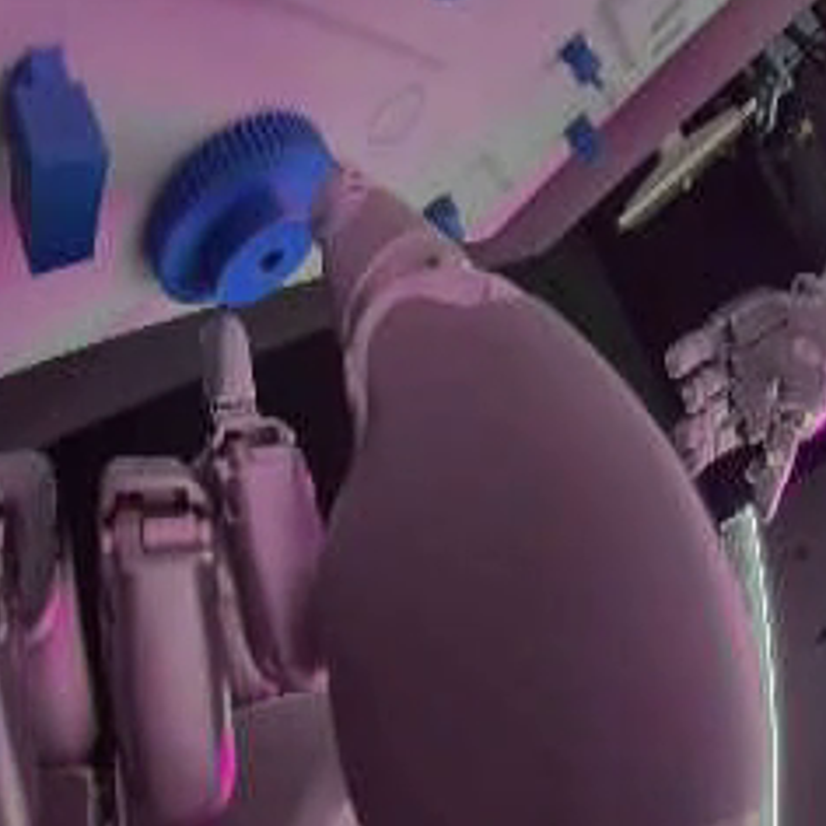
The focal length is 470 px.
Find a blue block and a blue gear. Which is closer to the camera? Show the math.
Blue block: pixel (61, 159), depth: about 5.7 cm
Blue gear: pixel (229, 222), depth: about 11.9 cm
Depths: 5.7 < 11.9
Answer: blue block
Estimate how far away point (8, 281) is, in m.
0.099
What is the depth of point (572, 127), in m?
0.267
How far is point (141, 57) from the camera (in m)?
0.077
